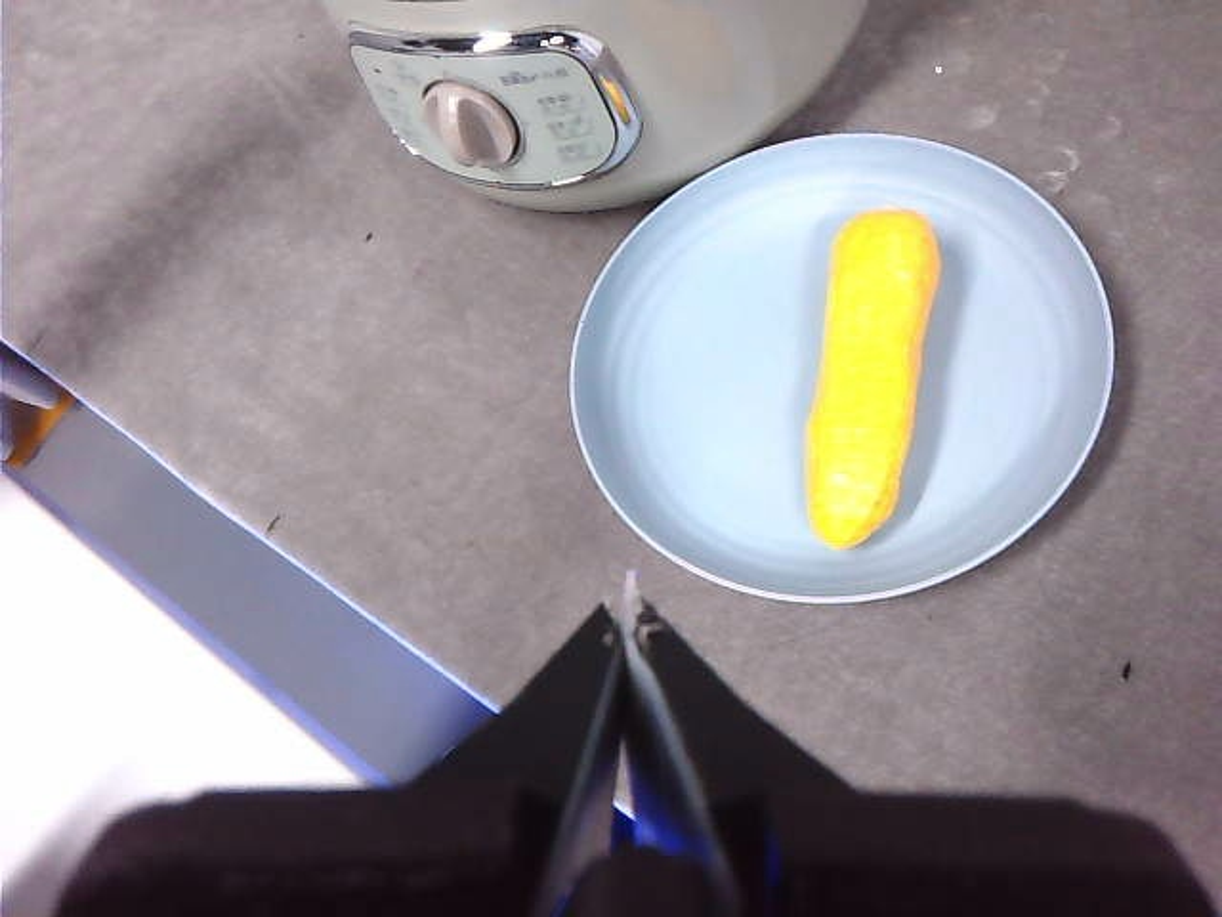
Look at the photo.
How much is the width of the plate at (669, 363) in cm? 19.8
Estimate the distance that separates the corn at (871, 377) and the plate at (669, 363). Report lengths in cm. 9.0
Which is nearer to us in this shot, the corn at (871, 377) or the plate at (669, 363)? corn
